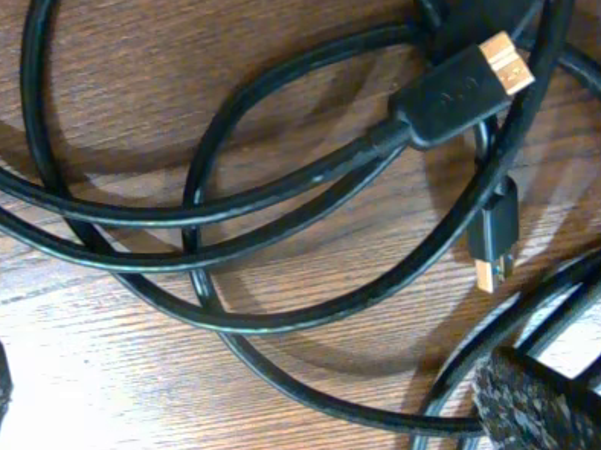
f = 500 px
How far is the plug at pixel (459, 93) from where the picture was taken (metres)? Roughly 0.103 m.
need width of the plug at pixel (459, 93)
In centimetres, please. Something like 1.4 cm.
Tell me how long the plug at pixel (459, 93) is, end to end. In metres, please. About 0.026 m.
